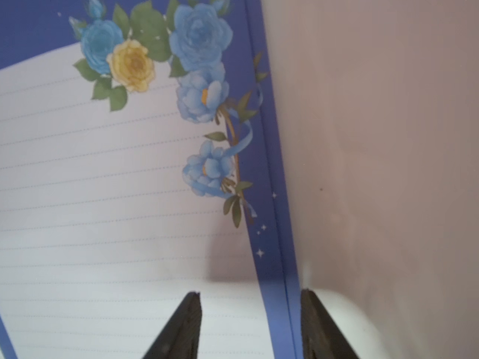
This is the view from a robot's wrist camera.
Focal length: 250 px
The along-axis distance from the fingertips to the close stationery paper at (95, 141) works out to 3.4 cm.
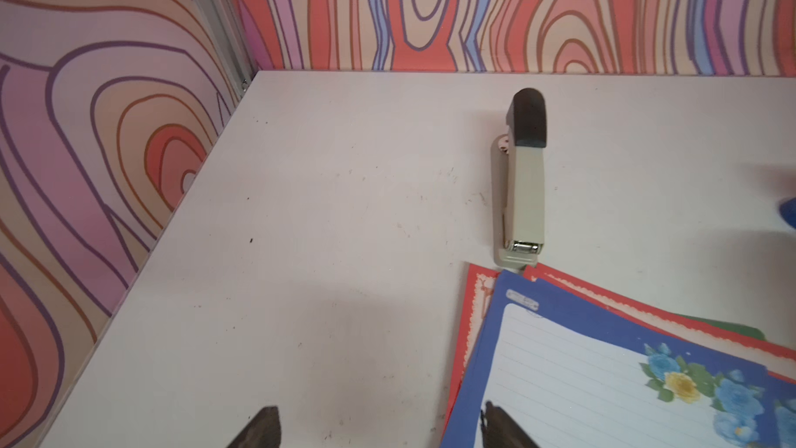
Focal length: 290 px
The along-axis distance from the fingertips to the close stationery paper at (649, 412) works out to 6.1 cm.
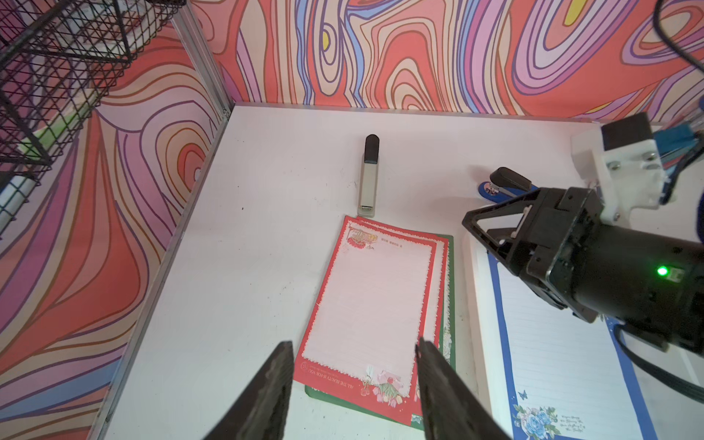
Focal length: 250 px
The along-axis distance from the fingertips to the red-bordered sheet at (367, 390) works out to 13.7 cm.
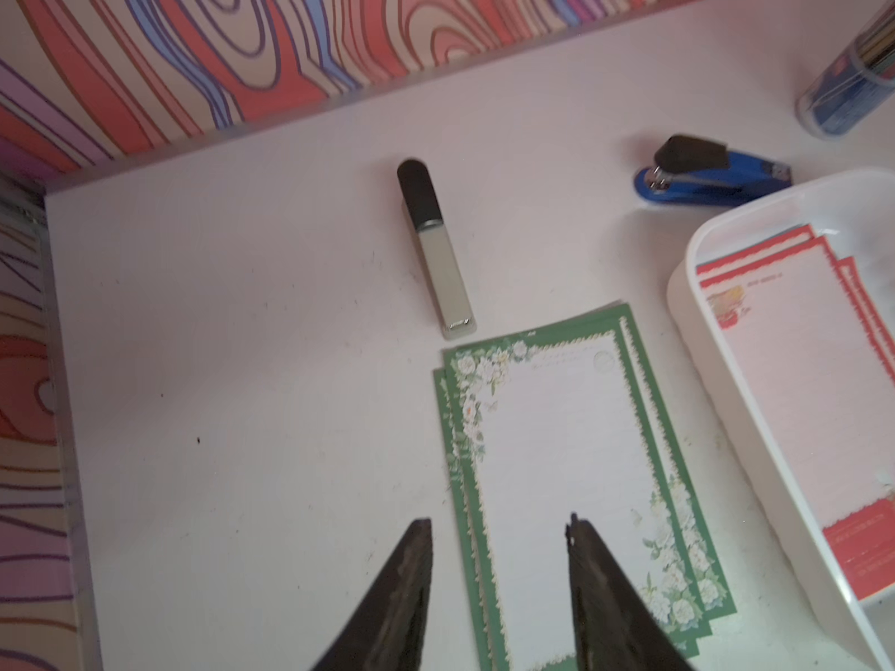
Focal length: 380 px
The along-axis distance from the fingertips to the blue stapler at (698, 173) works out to 33.2 cm.
